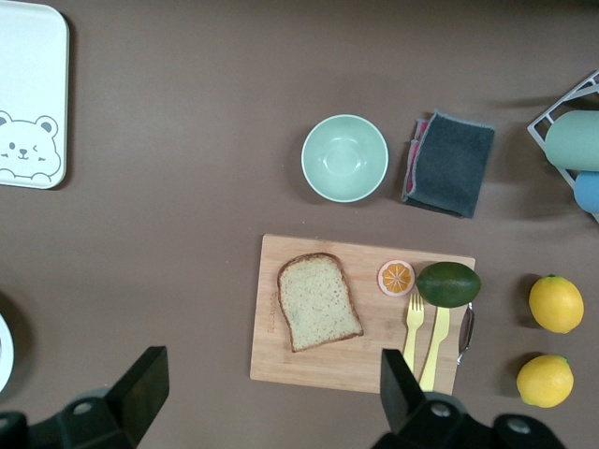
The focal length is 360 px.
how wide the pale green bowl seen at (343, 153) is? Tell me briefly. Answer: My estimate is 12.3 centimetres.
how wide the orange slice seen at (396, 276) is? Tell me briefly. Answer: My estimate is 5.8 centimetres.
